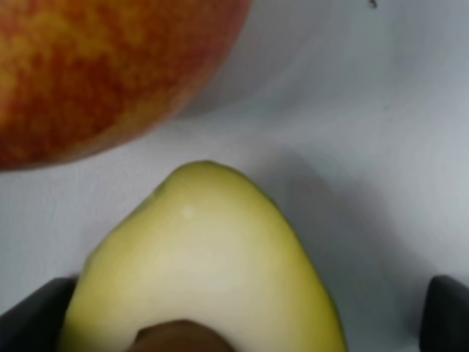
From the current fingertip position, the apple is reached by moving 0.8 in to the left, 2.6 in up and 2.0 in back.
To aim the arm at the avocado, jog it 0.3 in to the left and 0.8 in up.
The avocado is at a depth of 3.6 in.
